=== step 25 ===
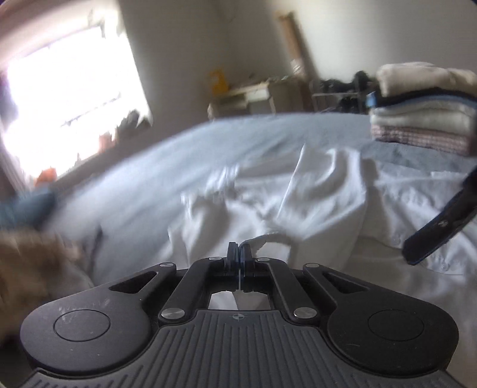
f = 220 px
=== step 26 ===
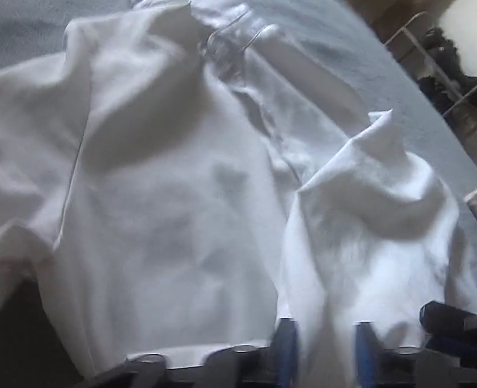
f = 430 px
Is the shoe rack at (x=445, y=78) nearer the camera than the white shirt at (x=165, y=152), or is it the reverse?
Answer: The white shirt.
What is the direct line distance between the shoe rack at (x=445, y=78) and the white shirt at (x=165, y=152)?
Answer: 1634 millimeters.
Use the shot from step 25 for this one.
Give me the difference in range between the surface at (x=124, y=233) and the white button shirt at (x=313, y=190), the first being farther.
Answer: 100 millimeters.
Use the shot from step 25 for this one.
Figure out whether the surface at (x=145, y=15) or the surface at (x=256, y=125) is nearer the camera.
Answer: The surface at (x=256, y=125).
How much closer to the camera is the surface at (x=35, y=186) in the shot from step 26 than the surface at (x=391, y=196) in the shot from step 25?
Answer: 128 millimeters.
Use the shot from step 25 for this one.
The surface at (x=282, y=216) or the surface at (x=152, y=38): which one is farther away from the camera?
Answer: The surface at (x=152, y=38).
